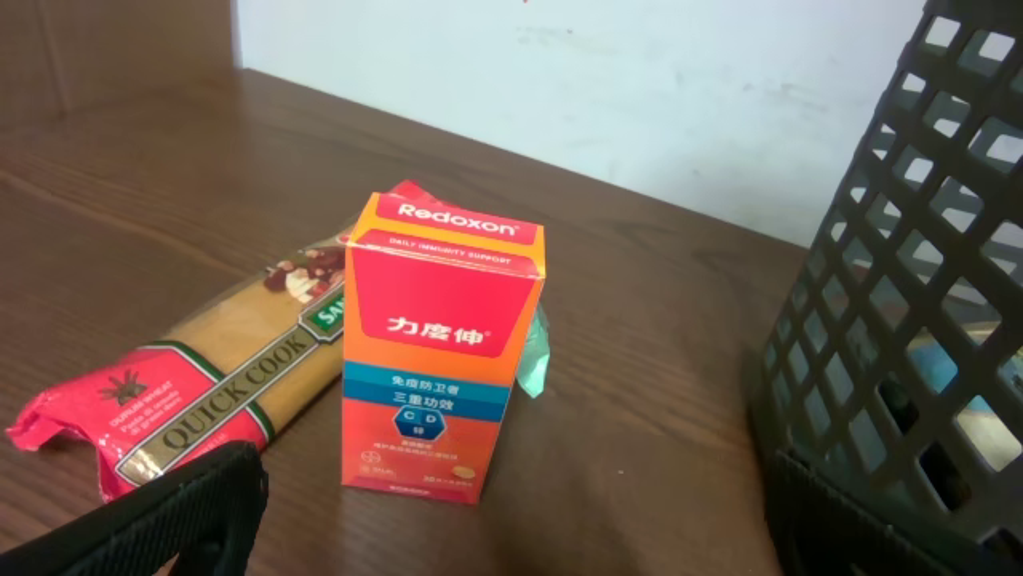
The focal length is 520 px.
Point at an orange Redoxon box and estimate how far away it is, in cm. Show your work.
Location: (445, 346)
Opposite edges: (345, 334), (519, 369)
Span in the image = √((519 − 345)² + (369 − 334)²) = 177 px
Actual span ≈ 6.7 cm
Depth = focal length × actual span ÷ span in the image = 520 × 6.7 ÷ 177 = 19.7 cm
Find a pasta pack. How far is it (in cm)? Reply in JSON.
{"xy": [208, 384], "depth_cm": 24.6}
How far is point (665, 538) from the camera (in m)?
0.268
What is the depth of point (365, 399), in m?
0.215
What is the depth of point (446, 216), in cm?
19.4
